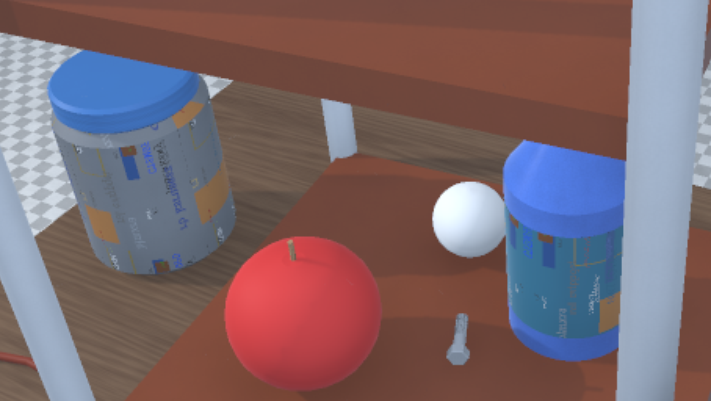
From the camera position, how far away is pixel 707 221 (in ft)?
1.955

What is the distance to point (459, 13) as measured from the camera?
314 mm

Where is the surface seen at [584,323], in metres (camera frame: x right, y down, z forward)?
(0.106, 0.057, 0.495)

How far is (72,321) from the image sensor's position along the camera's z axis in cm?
59.5

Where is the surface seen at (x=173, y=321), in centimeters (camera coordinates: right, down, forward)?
(-9.5, 6.3, 58.6)

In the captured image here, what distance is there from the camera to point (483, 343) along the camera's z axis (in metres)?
0.527

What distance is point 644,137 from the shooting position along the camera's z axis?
0.834 ft

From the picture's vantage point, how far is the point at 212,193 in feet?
1.974

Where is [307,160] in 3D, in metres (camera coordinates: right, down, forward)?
(-0.029, -0.025, 0.686)

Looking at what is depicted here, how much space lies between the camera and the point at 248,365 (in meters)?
0.495

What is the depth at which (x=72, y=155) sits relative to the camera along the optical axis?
571mm

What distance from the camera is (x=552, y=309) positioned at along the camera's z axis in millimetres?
494
